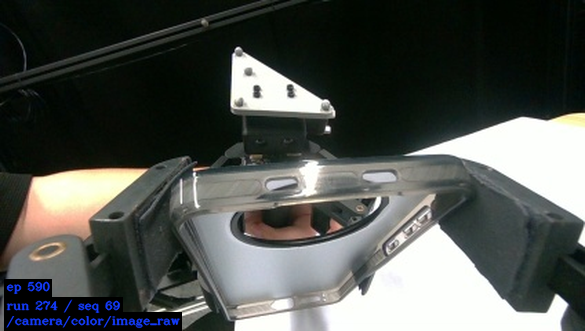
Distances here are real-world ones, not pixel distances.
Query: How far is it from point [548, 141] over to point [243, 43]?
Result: Approximately 0.883 metres
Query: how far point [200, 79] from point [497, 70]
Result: Approximately 1.185 metres
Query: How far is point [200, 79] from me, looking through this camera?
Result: Approximately 1.024 metres
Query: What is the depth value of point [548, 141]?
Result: Approximately 0.414 metres
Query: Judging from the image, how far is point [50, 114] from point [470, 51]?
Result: Approximately 1.546 metres
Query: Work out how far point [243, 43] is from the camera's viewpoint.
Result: Approximately 1.016 metres
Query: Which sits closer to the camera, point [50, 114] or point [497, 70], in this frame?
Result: Point [50, 114]
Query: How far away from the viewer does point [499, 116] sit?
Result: Approximately 1.294 metres
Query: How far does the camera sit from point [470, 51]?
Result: Approximately 1.192 metres
